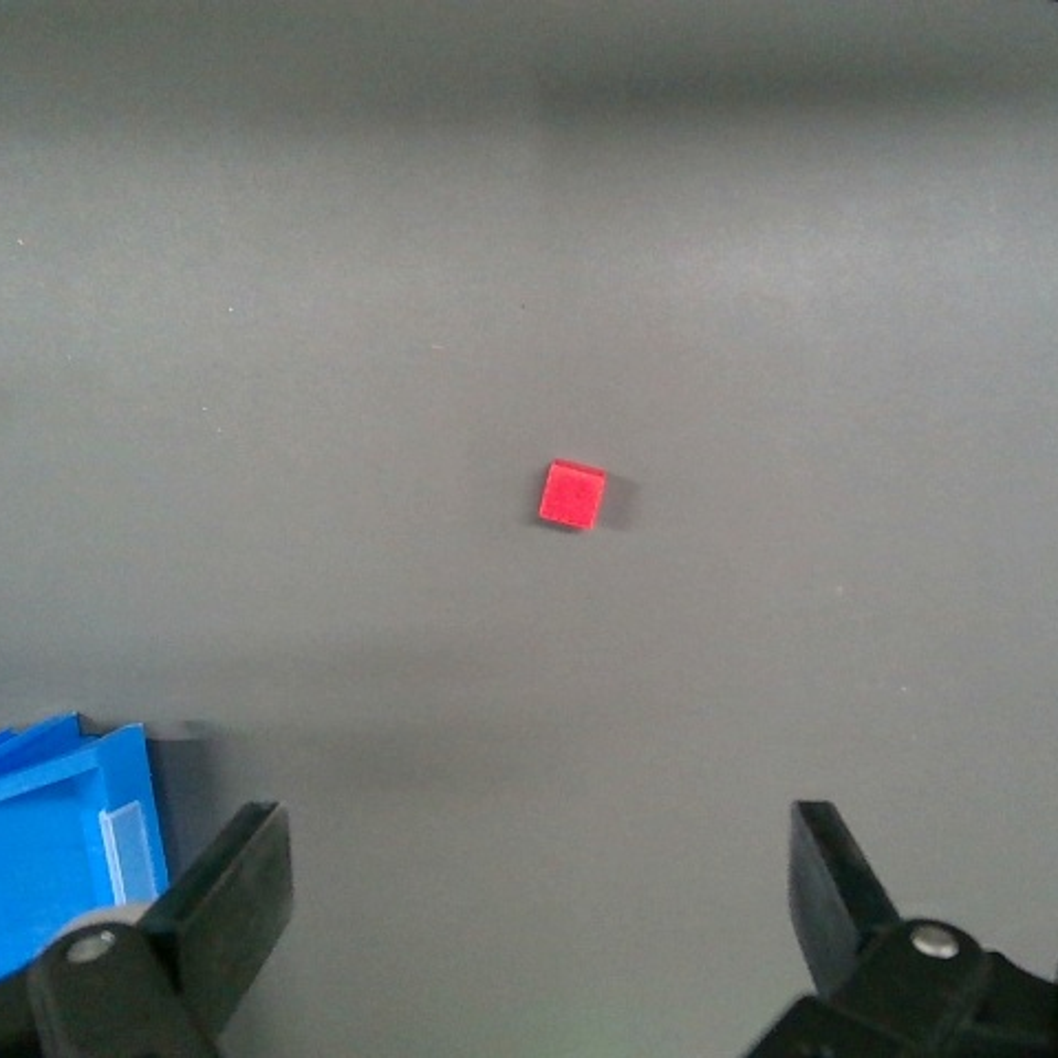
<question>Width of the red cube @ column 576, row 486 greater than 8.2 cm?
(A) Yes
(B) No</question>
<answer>B</answer>
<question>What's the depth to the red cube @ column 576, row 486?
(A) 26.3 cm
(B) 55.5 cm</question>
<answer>B</answer>
